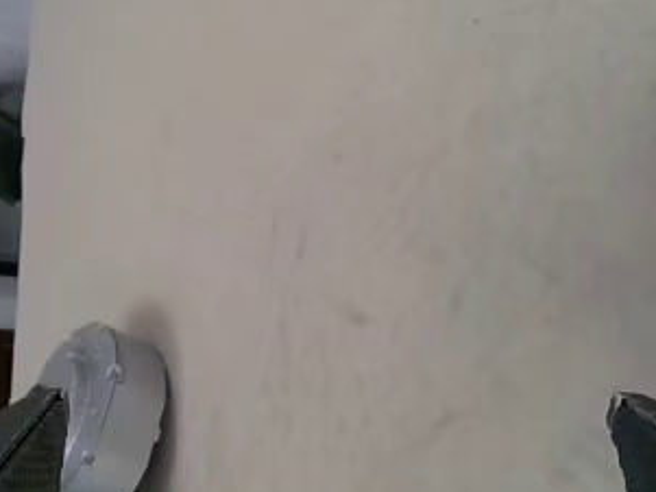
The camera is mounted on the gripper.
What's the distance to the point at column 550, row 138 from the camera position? ~0.177 m
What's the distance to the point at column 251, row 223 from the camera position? ~0.299 m
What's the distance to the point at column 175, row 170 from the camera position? ~0.373 m
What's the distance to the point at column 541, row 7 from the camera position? ~0.185 m
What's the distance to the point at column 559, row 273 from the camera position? ~0.170 m
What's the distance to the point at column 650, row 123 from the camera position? ~0.156 m
